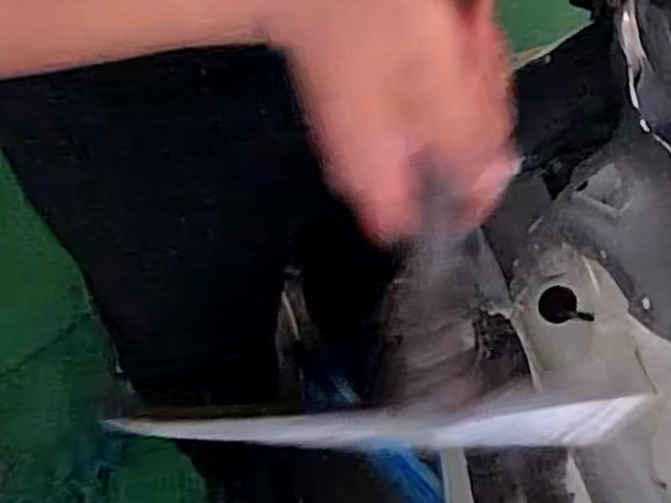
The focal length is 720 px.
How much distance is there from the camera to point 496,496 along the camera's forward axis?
0.659m

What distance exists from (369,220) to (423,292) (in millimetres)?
37

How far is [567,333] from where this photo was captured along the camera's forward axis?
61.1cm

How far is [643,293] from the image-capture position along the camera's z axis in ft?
1.224

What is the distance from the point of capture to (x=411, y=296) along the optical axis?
0.295 m

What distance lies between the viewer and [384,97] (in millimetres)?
256

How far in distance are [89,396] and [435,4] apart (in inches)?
65.72

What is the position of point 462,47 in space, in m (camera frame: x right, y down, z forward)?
(0.047, -0.077, 0.260)

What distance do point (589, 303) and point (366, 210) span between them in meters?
0.450

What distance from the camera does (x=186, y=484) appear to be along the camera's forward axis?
1.846 meters

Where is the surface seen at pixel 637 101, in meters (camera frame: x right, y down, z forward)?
(0.195, -0.097, 0.433)

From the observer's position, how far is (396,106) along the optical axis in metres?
0.257

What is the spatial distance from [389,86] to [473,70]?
0.112ft

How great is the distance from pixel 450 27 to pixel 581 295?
48.5 centimetres

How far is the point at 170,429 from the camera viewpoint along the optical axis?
31.2 centimetres

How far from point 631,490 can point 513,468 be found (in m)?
0.104

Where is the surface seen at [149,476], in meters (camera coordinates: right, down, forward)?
(-0.402, 0.502, 1.829)

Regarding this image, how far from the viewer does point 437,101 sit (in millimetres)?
255
